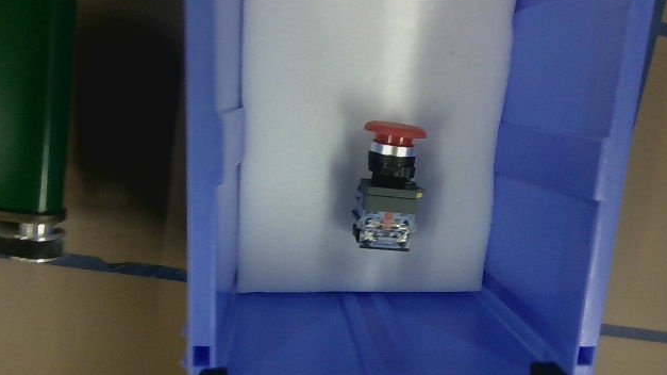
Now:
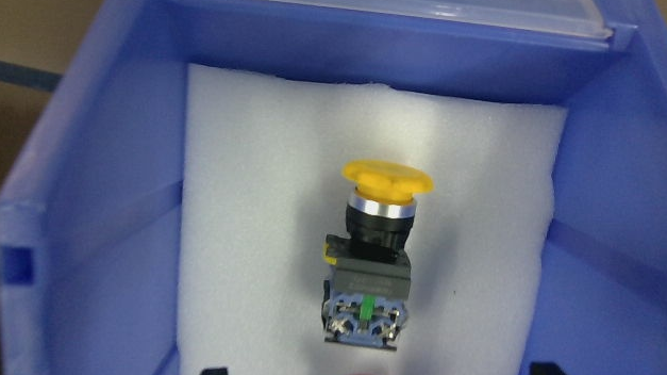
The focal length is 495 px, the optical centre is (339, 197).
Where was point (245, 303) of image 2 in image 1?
[295, 66]
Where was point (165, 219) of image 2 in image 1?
out of view
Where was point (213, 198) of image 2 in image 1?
out of view
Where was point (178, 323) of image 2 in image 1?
[244, 83]
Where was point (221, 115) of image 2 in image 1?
out of view
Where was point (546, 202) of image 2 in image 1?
out of view
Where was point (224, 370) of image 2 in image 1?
on the gripper
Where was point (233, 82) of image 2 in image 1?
out of view
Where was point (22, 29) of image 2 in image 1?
out of view
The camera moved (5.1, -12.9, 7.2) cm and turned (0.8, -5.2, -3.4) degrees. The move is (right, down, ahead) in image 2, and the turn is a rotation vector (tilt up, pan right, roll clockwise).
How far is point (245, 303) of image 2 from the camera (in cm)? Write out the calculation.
Same point in image 1: (295, 66)
Lens distortion: small
With the camera's turn undone = (295, 66) rotated by (-0.8, 5.2, 3.4) degrees = (348, 73)
Disparity in y = 73 − 303 = -230 px
Pixels from centre = 73 − 197 = -124 px
Depth = (focal length × move down − pixels from centre × move ahead) ÷ disparity = (495 × (-12.9) − (-124) × 7.2) ÷ (-230) = (-6385.5 − (-892.8)) ÷ (-230) = -5492.7 ÷ (-230) = 23.9 cm
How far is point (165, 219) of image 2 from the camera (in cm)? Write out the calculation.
Same point in image 1: out of view, so can't triangulate
Estimated depth ≈ 21.1 cm
